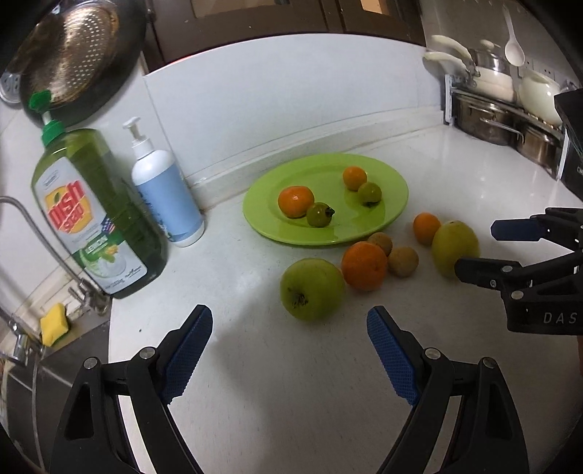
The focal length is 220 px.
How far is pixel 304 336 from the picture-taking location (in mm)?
169

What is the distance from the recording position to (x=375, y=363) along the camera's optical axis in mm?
139

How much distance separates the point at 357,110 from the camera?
383mm

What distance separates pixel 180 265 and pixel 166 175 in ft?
0.38

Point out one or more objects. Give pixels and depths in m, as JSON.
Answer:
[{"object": "green apple", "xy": [312, 288], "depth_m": 0.152}]

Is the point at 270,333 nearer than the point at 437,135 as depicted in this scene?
Yes

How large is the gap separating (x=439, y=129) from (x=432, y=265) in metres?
0.53

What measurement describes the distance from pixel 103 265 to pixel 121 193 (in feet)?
0.29

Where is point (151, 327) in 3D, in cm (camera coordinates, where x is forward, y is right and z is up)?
(20.2, -15.1, -8.8)

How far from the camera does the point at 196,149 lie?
304mm

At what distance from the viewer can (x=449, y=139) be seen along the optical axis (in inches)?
15.82

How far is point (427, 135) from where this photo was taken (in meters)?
0.43

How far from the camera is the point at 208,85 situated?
252mm

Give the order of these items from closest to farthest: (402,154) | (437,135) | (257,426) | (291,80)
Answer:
(257,426)
(291,80)
(402,154)
(437,135)

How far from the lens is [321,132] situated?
0.38 metres

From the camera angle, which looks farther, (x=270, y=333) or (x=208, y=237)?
(x=208, y=237)

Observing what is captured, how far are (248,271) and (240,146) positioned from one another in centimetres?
21.9

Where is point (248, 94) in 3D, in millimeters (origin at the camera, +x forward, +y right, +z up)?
(286, -62, 239)
